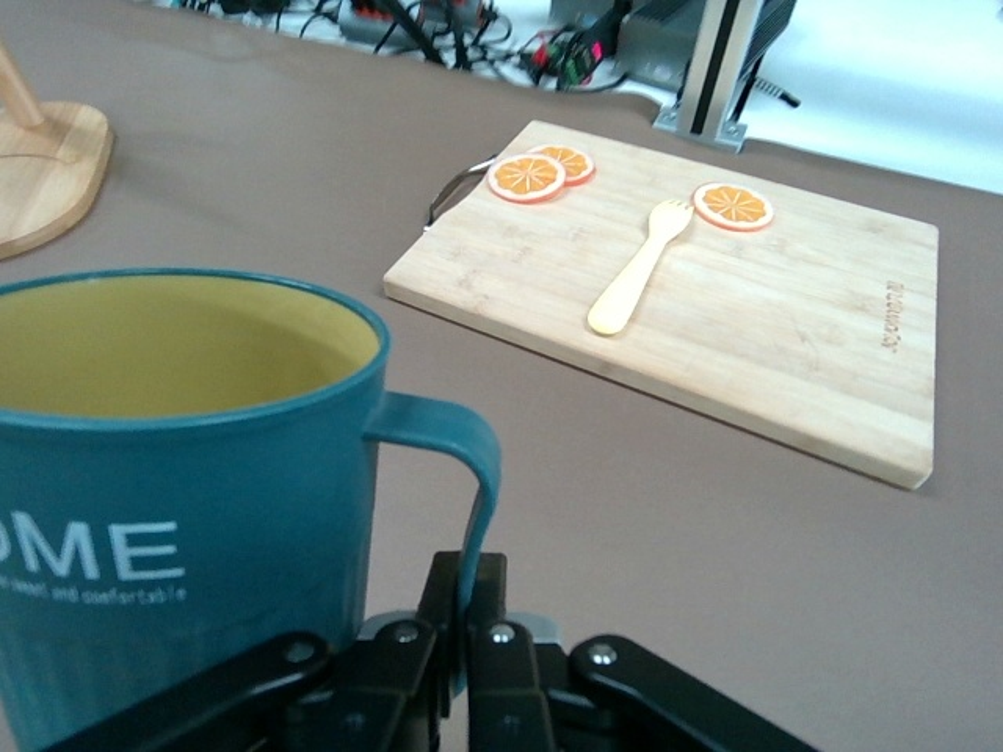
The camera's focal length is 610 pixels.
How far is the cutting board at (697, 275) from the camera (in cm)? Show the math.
Physical span ≈ 35.6 cm
Endpoints: (448, 183), (934, 363)
Span in pixels = √((934 − 448)² + (363 − 183)²) = 518 px
Depth = focal length × physical span / span in pixels = 610 × 35.6 / 518 = 41.9 cm
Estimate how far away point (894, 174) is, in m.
0.520
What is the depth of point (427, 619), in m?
0.127
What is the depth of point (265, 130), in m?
0.537
